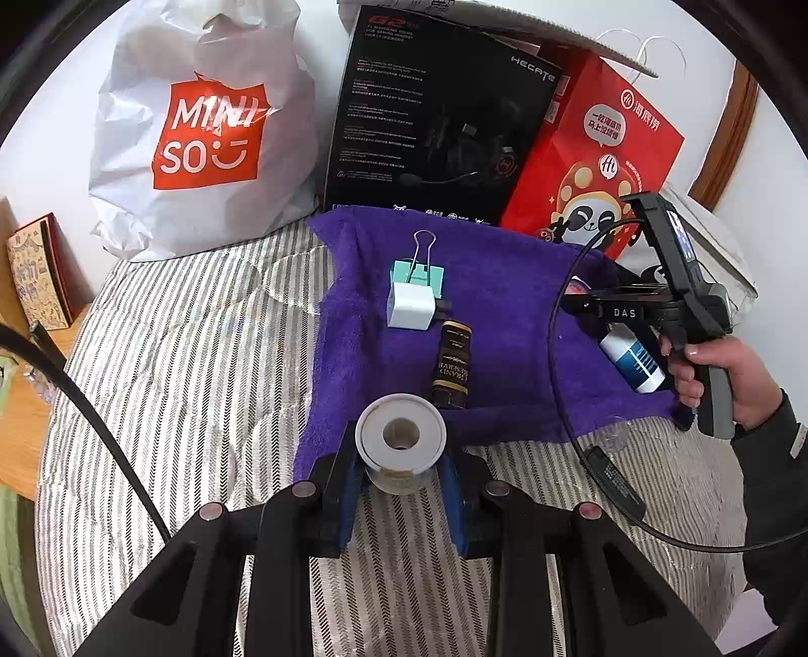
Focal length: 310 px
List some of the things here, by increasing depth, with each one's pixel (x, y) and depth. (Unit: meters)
1. white cube charger: [410, 306]; 0.206 m
2. clear plastic cup: [612, 438]; 0.209 m
3. white blue bottle: [638, 367]; 0.230 m
4. teal binder clip: [412, 272]; 0.240 m
5. purple towel: [502, 284]; 0.290 m

